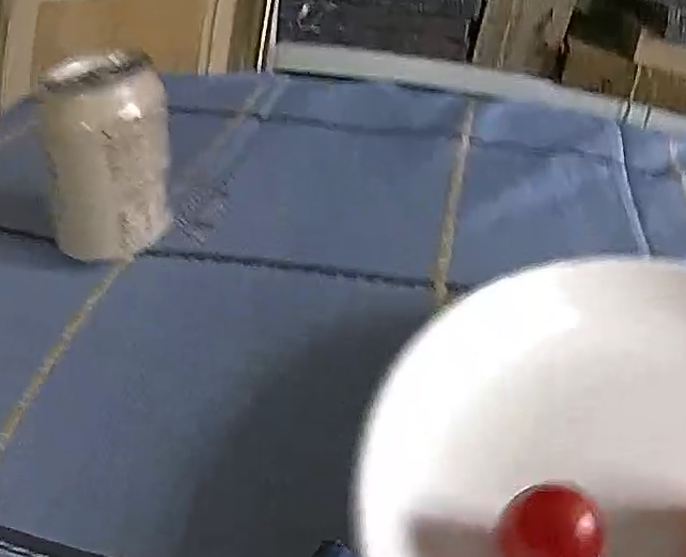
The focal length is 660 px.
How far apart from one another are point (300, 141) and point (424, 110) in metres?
0.103

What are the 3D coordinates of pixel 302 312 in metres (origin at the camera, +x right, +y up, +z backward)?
(-0.018, -0.015, -0.289)

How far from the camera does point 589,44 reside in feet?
3.801

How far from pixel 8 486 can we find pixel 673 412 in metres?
0.259

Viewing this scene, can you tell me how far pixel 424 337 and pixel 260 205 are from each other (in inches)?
6.69

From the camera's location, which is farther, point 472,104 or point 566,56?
point 566,56

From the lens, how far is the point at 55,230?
317mm

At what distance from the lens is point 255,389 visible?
0.823 feet

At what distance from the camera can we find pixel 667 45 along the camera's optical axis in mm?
1070

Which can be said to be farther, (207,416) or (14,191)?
(14,191)

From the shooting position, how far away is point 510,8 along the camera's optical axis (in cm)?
115.8

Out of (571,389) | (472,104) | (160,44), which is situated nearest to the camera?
(571,389)

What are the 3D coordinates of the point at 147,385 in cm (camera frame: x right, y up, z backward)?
(-7.9, -3.9, -25.2)

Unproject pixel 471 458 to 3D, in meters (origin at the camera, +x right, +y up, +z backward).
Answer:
(0.041, -0.059, -0.208)

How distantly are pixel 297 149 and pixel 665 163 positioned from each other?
0.859 feet

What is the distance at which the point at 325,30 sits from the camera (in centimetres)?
124.7

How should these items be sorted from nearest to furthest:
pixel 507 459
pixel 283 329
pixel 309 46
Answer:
pixel 507 459 → pixel 283 329 → pixel 309 46

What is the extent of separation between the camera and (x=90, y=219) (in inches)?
11.82

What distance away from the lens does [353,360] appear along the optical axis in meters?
0.263

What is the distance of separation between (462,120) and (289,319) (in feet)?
0.801

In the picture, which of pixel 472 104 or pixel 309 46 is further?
pixel 309 46

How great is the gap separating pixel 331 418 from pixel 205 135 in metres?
0.261

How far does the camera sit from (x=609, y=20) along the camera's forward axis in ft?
3.890
